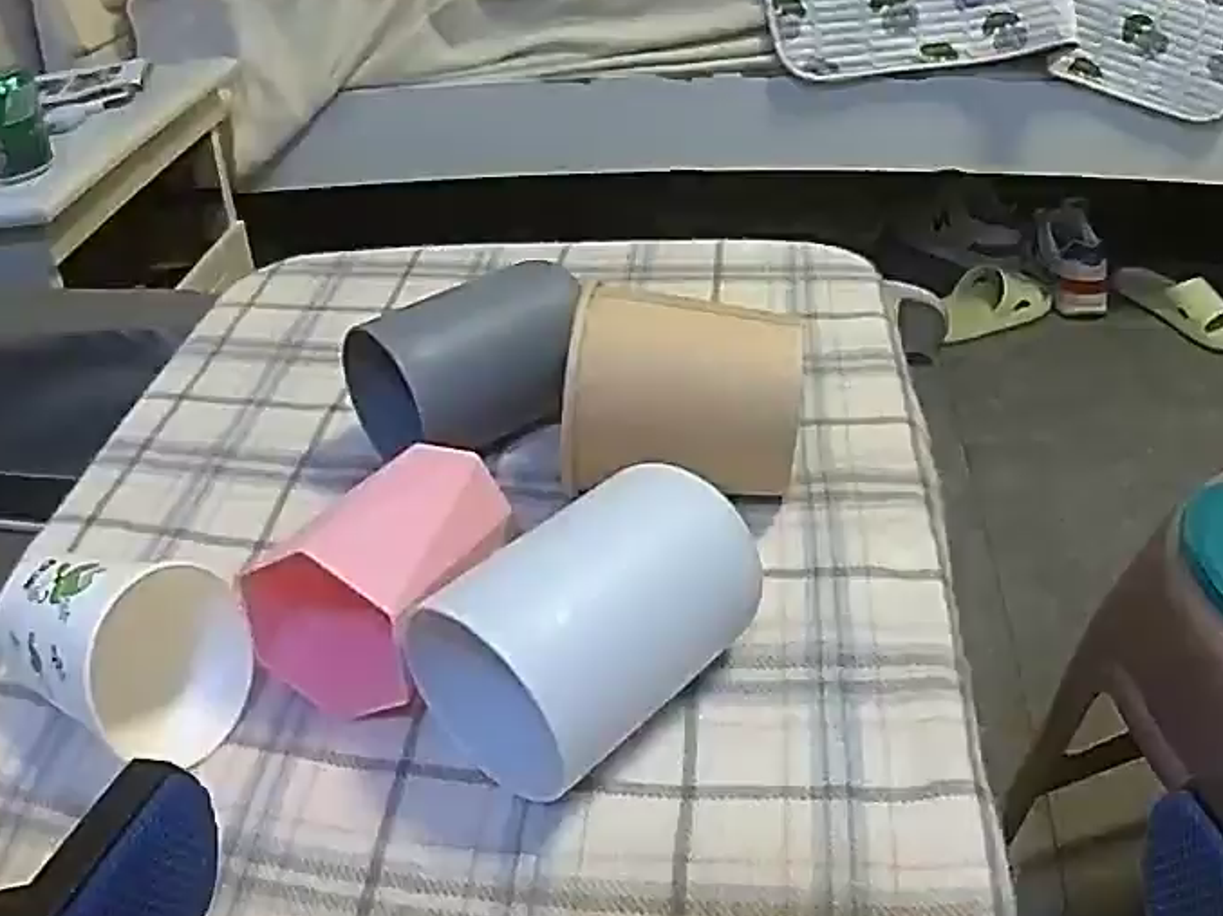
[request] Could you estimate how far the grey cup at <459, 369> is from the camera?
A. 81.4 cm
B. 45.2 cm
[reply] B
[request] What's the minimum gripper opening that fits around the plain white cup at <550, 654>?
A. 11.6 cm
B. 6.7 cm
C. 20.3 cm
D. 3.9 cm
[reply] B
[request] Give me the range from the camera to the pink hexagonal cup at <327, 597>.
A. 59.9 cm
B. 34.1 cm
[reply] B
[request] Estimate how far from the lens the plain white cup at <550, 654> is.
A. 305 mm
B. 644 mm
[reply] A
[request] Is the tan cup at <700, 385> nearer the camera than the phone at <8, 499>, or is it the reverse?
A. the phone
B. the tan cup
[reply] B
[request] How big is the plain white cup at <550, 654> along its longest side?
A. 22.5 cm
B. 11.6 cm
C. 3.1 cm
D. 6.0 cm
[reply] B
